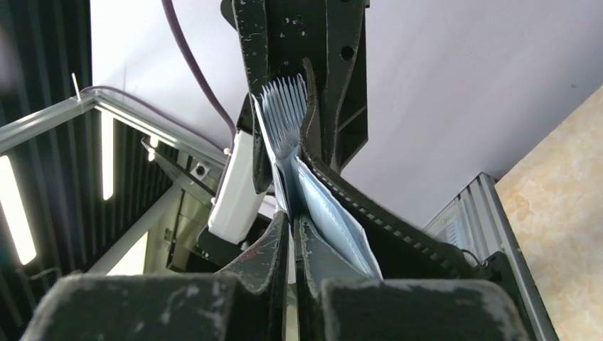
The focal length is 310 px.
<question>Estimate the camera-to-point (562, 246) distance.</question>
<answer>399 millimetres</answer>
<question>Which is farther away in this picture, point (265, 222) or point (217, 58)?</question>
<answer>point (217, 58)</answer>
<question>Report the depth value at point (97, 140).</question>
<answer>2755 millimetres</answer>
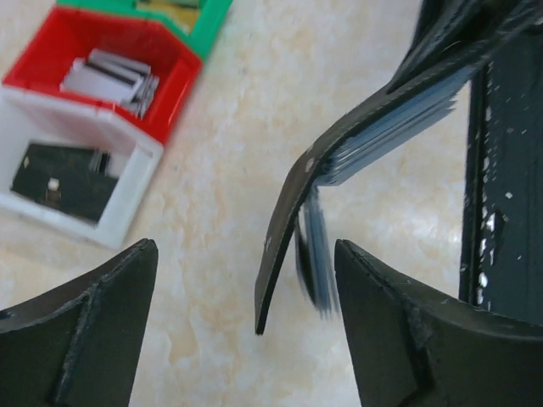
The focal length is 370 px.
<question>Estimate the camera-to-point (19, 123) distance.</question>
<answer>387 millimetres</answer>
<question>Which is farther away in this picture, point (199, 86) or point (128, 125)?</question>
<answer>point (199, 86)</answer>
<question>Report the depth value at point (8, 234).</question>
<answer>390 millimetres</answer>
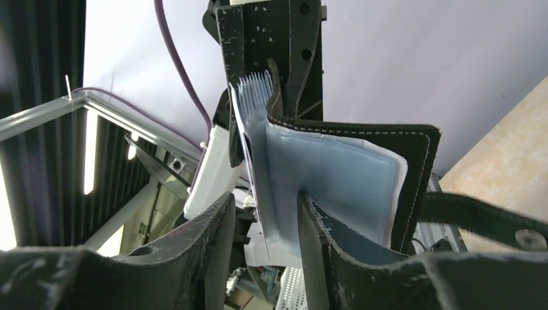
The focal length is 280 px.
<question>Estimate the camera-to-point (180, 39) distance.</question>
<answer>650 millimetres</answer>
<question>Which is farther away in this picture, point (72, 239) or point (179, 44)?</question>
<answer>point (72, 239)</answer>
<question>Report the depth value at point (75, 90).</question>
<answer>778 millimetres</answer>
